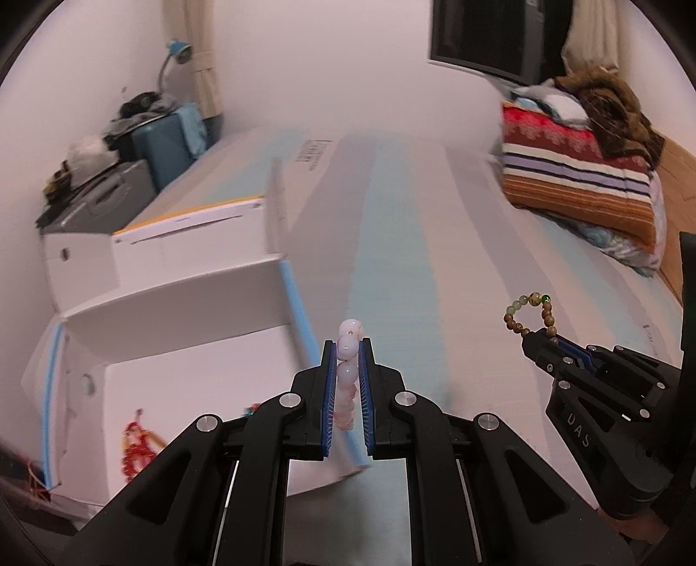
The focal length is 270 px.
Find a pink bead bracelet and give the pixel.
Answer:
(348,348)

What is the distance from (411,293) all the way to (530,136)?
30.47 inches

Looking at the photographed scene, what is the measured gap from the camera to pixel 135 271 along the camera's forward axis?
413mm

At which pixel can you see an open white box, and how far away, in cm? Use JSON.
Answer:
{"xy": [174, 383], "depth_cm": 28.9}

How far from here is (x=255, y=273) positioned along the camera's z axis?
29.3 centimetres

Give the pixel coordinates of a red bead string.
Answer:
[137,449]

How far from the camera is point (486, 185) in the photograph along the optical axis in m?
0.833

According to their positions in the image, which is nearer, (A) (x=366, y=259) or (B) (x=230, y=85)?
(A) (x=366, y=259)

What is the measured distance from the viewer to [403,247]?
53.4cm

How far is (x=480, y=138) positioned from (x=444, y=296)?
1028mm

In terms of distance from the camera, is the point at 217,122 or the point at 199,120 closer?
the point at 199,120

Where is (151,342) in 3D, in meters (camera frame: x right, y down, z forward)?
(-0.270, 0.078, 0.293)

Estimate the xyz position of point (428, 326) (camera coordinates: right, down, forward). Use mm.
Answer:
(123, 61, 385)

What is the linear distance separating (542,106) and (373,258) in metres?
0.939

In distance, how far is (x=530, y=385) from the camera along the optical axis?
30.7 cm

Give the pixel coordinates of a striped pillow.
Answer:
(579, 183)

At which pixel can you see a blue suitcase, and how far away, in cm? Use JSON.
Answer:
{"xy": [174, 135], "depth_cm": 78.8}

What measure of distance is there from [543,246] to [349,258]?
56.0 cm

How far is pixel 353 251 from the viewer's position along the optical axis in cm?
51.8

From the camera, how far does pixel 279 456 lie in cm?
5.4

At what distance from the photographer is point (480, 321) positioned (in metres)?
0.394

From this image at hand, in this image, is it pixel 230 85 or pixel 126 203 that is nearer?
pixel 126 203
